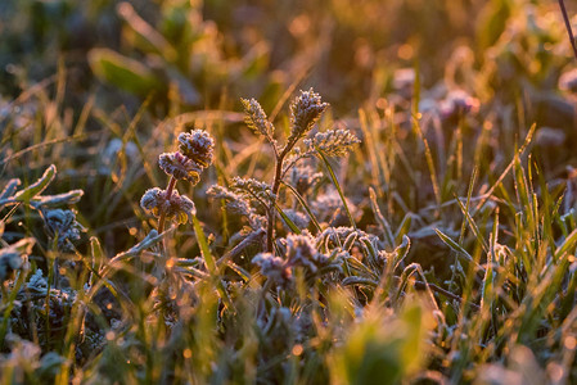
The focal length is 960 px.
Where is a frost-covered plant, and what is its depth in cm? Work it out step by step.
Position in the image: (289, 152)
Opposite edges: (266, 250), (320, 96)
Span in pixels = sqrt((320 - 266)**2 + (250 - 96)**2) = 163 px
True span ~ 5.5 cm
Distance = focal length * true span / span in pixels = 960 * 5.5 / 163 = 32.4 cm
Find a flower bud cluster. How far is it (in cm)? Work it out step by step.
Position in the image: (180, 170)
Opposite edges: (159, 230), (202, 130)
Span in pixels = sqrt((202 - 159)**2 + (230 - 130)**2) = 109 px
True span ~ 3.8 cm
Distance = focal length * true span / span in pixels = 960 * 3.8 / 109 = 33.5 cm
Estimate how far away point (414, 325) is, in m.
0.247
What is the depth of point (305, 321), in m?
0.314
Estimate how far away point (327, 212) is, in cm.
39.4
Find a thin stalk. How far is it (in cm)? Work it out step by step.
Position in the image: (274, 199)
Opposite edges: (267, 250), (287, 145)
Span in pixels = sqrt((287 - 267)**2 + (250 - 145)**2) = 107 px
True span ~ 3.8 cm
Distance = focal length * true span / span in pixels = 960 * 3.8 / 107 = 34.1 cm
